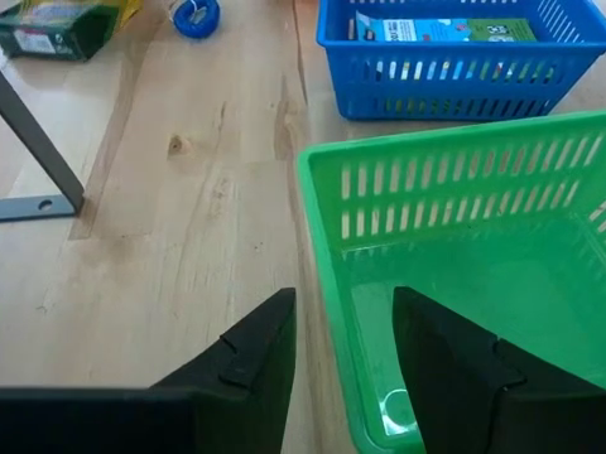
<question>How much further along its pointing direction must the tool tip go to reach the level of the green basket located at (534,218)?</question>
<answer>9.4 cm</answer>
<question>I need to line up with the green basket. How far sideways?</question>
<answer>right by 10.0 cm</answer>
